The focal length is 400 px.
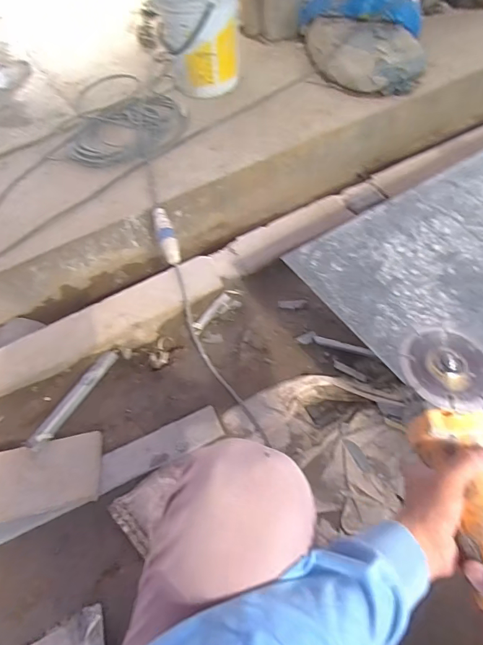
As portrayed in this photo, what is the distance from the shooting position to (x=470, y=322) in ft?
2.325

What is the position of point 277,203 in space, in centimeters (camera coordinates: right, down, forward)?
(13.6, -44.5, 150.2)

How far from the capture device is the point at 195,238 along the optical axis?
1.452 m

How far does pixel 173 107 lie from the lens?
5.138 ft

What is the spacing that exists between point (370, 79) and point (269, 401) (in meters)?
1.357

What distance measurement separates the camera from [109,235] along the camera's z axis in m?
1.277

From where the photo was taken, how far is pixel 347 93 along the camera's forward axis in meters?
1.552

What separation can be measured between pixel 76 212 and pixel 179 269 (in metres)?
0.512

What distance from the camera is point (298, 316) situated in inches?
39.35

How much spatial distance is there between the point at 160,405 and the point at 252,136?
104.7 centimetres

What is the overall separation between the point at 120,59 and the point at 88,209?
1150 mm

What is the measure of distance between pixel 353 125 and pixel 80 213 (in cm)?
101.3

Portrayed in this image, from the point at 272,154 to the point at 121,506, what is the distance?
1153 mm

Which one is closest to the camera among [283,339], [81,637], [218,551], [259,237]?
[218,551]

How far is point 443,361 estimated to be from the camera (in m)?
0.428

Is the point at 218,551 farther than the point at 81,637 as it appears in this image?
No

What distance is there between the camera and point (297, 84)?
163.2 centimetres

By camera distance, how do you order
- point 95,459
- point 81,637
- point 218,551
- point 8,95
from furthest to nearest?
point 8,95, point 95,459, point 81,637, point 218,551

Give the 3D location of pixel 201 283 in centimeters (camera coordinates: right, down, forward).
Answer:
(-10.5, -10.3, 105.3)

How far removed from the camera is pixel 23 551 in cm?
74.9

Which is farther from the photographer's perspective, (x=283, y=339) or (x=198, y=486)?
(x=283, y=339)

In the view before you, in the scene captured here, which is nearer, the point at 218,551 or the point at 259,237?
the point at 218,551

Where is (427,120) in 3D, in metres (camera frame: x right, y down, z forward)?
(0.790, -0.859, 1.699)
